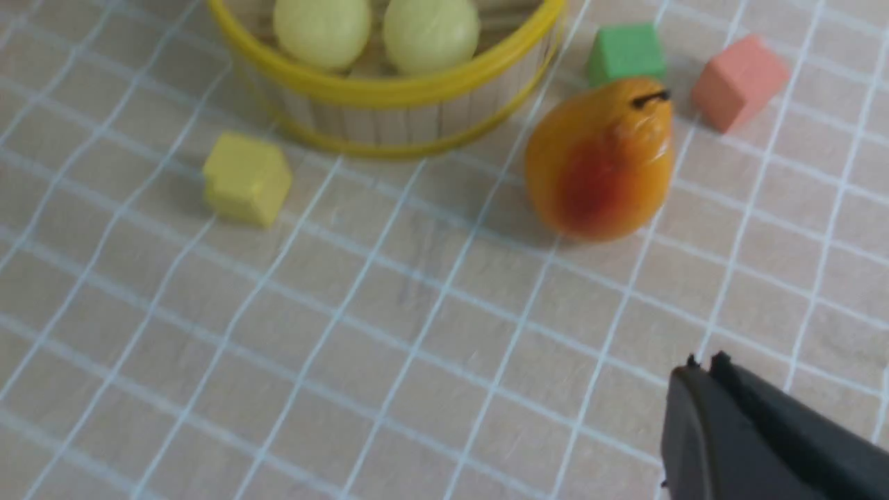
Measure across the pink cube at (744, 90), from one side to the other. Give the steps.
Real size: about 4.4 cm
Edge pixels: (712, 58), (763, 108)
Apparent size = sqrt((763 - 712)^2 + (108 - 58)^2) = 71 px
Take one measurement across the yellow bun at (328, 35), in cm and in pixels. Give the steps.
Real size: about 5.3 cm
Edge pixels: (276, 35), (369, 35)
Apparent size = 369 - 276 = 93 px
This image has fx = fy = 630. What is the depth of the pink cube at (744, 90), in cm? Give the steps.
Depth = focal length * real size / apparent size = 630 * 4.4 / 71 = 39.0 cm
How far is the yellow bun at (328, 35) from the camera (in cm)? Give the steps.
Depth = focal length * real size / apparent size = 630 * 5.3 / 93 = 35.9 cm
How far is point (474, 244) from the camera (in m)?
0.373
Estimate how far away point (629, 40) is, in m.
0.379
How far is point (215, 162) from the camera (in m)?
0.347
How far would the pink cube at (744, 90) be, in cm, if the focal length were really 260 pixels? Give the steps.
Depth = focal length * real size / apparent size = 260 * 4.4 / 71 = 16.1 cm
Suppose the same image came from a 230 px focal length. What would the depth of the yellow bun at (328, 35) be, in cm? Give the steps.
Depth = focal length * real size / apparent size = 230 * 5.3 / 93 = 13.1 cm
